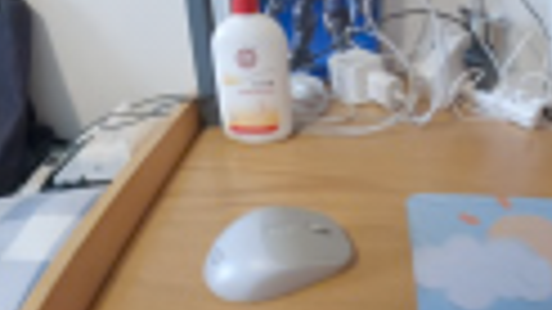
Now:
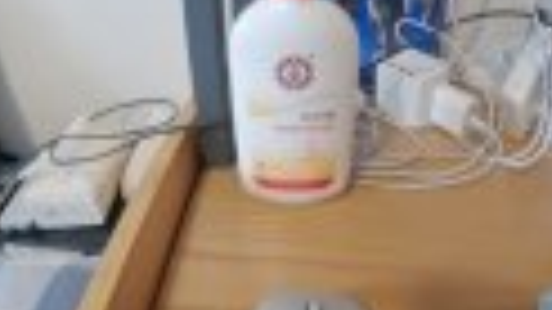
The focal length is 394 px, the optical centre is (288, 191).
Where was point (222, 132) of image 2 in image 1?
[213, 101]
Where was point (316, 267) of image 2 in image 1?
[259, 173]
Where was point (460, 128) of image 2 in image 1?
[386, 99]
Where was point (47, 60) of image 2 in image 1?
[97, 64]
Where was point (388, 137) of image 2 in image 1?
[332, 107]
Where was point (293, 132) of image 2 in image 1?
[249, 94]
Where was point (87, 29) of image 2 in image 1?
[129, 40]
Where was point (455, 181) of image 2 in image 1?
[372, 133]
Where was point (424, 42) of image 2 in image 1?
[367, 43]
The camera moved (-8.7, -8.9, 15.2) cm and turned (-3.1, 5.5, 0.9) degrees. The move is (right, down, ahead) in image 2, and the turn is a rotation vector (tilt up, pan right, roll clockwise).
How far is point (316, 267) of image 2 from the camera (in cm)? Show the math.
Same point in image 1: (259, 173)
Lens distortion: small
Corrected for the turn = (259, 173) rotated by (3.1, -5.5, -0.9) degrees = (220, 152)
Disparity in y = 152 - 267 = -115 px
Pixels from centre = 152 - 191 = -39 px
Depth = (focal length · move down - pixels from centre · move ahead) / disparity = (394 · (-8.9) - (-39) · 15.2) / (-115) = (-3506.6 - (-592.8)) / (-115) = -2913.8 / (-115) = 25.3 cm
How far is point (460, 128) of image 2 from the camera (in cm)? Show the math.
Same point in image 1: (386, 99)
Lens distortion: too large to triangulate
Depth by eye ≈ 35.3 cm
